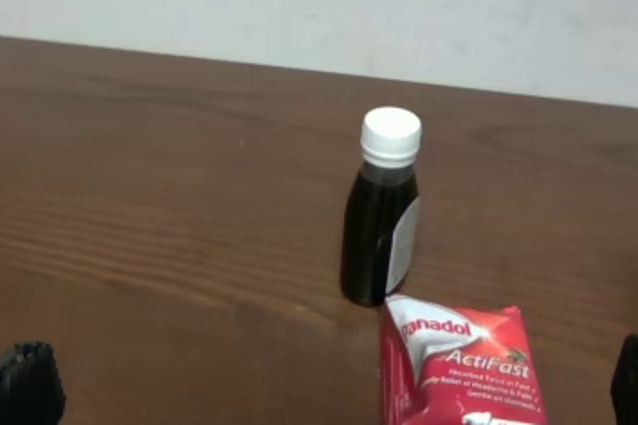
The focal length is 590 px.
(1) Determine the lateral and vertical displacement of the end effector required to align it with the packet in the gripper's own frame.
Solution: Right 59 millimetres, then down 127 millimetres
(2) From the wrist camera view, is the bottle on the gripper's left side? (yes/no)
Solution: No
(3) The bottle: still ahead of the fingertips after they advance 100 millimetres in the direction they face? (yes/no)
Solution: Yes
(4) What advance is still needed to bring the fingertips level with the white cap?
Solution: 202 millimetres
